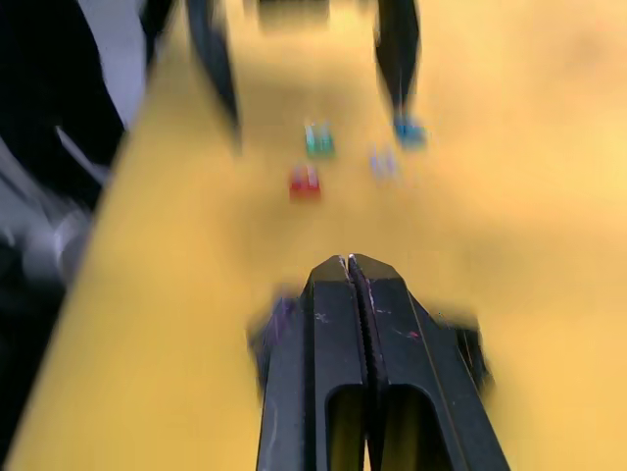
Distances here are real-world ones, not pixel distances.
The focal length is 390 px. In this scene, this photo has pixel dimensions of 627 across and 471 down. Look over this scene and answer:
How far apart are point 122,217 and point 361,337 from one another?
0.189m

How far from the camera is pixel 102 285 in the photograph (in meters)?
0.191

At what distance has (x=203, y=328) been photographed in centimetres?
18.1

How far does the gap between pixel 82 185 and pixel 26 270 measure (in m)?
0.635

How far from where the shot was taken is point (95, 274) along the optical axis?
0.194 meters

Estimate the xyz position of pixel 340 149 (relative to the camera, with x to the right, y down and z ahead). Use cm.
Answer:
(1.5, -5.3, 24.4)

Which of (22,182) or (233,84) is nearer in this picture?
(233,84)

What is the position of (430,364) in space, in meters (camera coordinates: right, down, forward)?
(0.018, 0.021, 0.061)

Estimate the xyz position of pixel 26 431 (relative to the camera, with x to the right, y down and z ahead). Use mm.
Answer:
(-119, 81, 156)

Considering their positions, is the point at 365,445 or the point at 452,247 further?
the point at 452,247

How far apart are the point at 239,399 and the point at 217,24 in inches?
6.27

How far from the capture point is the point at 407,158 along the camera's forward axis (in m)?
0.240

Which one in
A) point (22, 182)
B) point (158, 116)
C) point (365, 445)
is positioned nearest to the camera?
point (365, 445)

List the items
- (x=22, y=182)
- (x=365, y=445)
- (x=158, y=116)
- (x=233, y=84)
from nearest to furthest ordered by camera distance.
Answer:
(x=365, y=445), (x=233, y=84), (x=158, y=116), (x=22, y=182)

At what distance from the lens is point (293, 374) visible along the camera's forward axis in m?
0.061

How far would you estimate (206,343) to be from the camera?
177mm

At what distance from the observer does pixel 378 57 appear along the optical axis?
17.5cm

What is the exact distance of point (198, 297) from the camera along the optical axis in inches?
7.43

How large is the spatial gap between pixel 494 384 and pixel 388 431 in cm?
13.2

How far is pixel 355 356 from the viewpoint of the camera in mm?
62

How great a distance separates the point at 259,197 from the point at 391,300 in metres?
0.161

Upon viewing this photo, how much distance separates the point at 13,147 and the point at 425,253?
31.01 inches

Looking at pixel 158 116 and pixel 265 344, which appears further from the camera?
pixel 158 116
